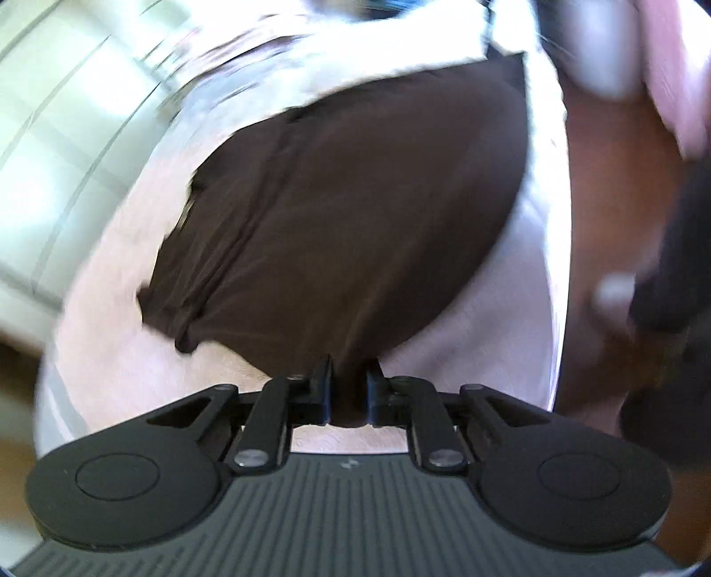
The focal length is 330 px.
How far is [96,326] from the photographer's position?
671 millimetres

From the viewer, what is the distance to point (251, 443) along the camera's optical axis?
0.070 m

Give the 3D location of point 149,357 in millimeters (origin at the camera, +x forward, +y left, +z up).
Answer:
(467, 324, -99)

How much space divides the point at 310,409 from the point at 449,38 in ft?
2.117

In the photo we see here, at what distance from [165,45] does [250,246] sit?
1.942 metres

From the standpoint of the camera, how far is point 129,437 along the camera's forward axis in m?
0.063

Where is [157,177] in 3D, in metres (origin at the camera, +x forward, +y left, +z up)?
(0.961, 0.660, 0.408)

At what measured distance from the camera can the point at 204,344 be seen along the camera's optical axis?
0.392m

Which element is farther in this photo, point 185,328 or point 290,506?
point 185,328

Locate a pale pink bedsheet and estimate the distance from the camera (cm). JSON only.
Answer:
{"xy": [111, 284], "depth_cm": 73.5}

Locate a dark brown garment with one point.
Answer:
[347, 213]

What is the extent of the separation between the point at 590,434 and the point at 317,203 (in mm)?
368

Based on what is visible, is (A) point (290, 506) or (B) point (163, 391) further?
(B) point (163, 391)

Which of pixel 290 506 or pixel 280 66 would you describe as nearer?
pixel 290 506

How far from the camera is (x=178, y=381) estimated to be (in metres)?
0.396

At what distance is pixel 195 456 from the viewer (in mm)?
62

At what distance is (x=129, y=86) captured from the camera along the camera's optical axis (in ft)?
5.018

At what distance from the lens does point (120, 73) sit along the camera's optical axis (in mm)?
1443

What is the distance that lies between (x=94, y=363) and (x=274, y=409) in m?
0.761
